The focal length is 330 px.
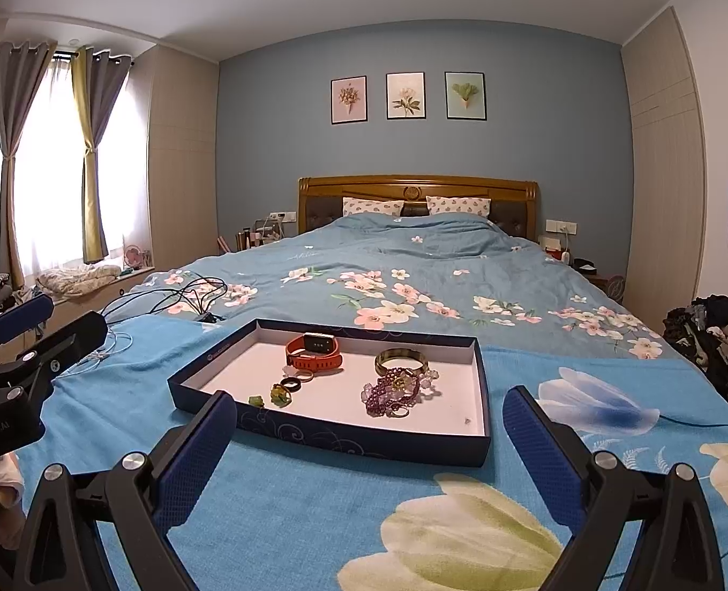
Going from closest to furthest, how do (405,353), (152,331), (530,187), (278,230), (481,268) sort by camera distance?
(405,353) < (152,331) < (481,268) < (530,187) < (278,230)

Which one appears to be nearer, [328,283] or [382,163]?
[328,283]

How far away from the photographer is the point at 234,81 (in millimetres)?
2454

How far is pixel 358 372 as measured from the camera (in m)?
0.367

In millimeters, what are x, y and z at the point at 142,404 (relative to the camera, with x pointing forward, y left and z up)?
(280, 238, -116)

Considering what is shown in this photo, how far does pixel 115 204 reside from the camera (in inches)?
80.74

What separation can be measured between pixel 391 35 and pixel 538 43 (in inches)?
45.67

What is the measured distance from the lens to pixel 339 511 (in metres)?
0.186

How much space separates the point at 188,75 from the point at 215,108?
1.589 ft

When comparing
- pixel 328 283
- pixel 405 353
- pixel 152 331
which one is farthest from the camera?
pixel 328 283

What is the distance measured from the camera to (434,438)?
218 mm

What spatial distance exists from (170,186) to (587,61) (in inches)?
138.34

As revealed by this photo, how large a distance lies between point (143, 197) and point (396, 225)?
1.953 metres

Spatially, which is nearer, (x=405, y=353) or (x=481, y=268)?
(x=405, y=353)

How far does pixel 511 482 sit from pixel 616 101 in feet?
9.391

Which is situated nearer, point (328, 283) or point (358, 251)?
point (328, 283)

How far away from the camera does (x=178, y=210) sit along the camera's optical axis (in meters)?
2.397

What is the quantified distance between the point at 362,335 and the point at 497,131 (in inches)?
89.07

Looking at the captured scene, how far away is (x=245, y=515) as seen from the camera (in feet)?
0.573

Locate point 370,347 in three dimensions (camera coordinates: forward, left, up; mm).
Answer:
(409, -9, -65)

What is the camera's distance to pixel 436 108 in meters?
2.114

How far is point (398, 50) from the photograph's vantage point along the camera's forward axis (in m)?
2.037

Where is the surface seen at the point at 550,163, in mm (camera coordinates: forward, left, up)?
(1984, -1359, 975)
